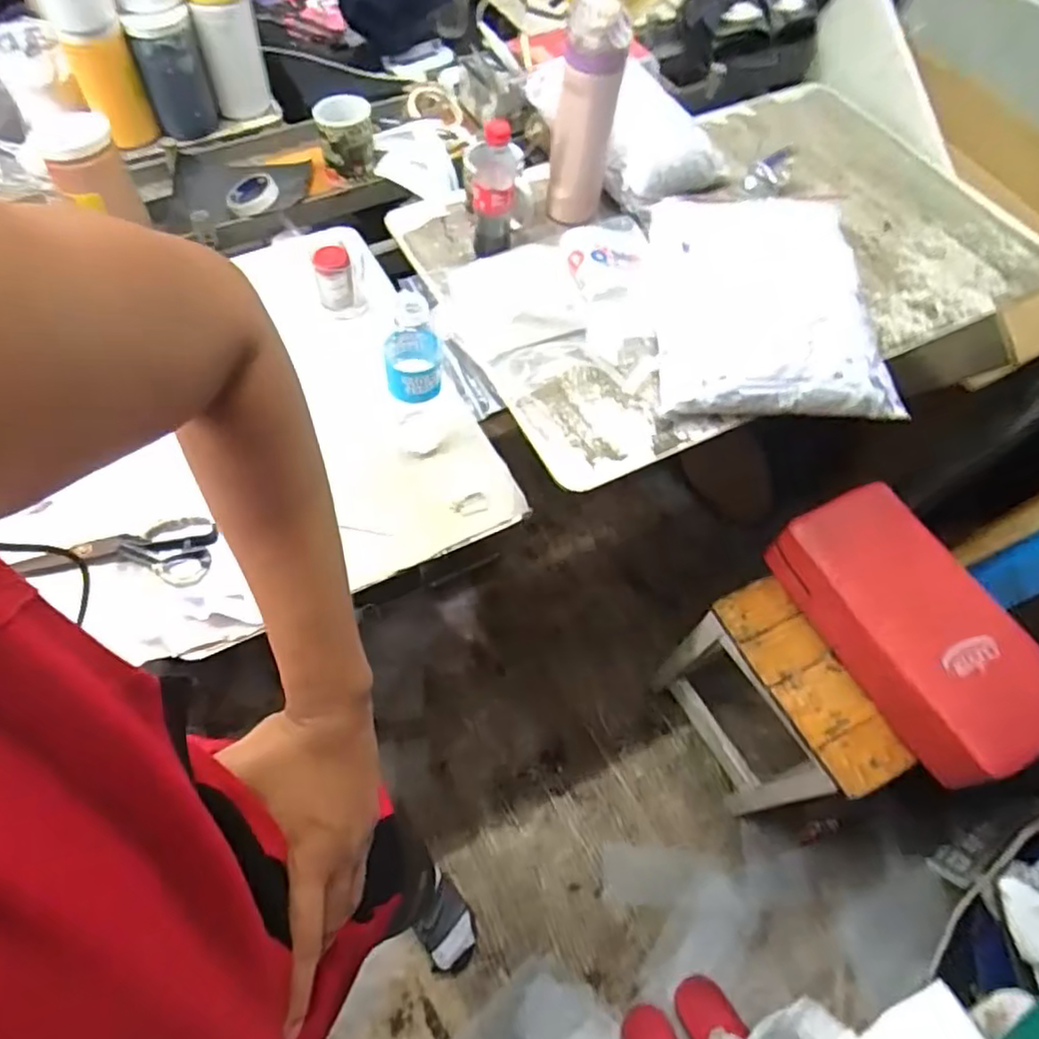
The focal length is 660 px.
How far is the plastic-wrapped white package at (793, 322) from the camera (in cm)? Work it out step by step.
Edge pixels: (660, 408), (906, 410)
True size ≈ 31.6 cm
Size in the image = √((906 - 660)² + (410 - 408)²) = 246 px
Distance = focal length × true size / size in the image = 660 × 31.6 / 246 = 84.8 cm
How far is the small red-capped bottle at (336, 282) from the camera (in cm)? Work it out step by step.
Edge pixels: (326, 245), (341, 312)
True size ≈ 9.2 cm
Size in the image = √((341 - 326)² + (312 - 245)²) = 69 px
Distance = focal length × true size / size in the image = 660 × 9.2 / 69 = 88.0 cm
